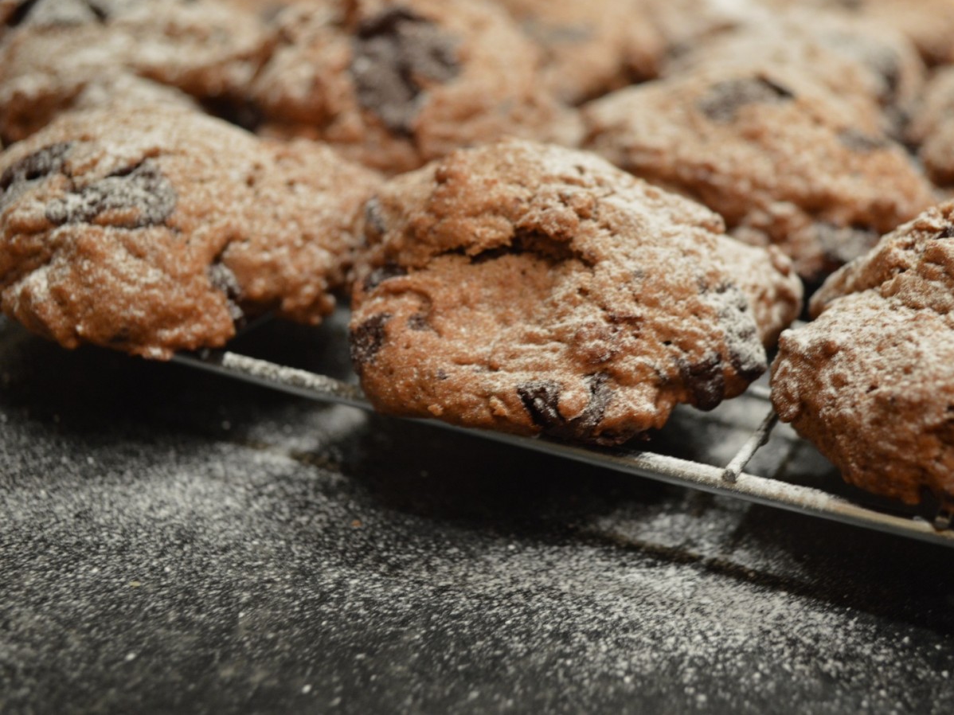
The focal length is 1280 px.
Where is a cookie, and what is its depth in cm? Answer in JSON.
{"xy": [554, 298], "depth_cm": 18.8}
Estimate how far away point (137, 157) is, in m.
0.206
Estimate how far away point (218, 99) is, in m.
0.257
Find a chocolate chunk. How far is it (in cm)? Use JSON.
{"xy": [119, 200], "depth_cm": 20.0}
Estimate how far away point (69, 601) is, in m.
0.173
